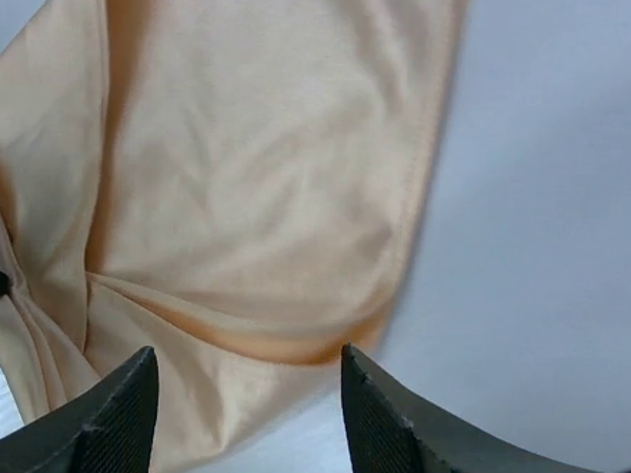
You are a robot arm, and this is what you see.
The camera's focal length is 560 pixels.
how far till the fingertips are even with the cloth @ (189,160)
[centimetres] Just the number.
14.5
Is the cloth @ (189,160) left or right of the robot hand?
left
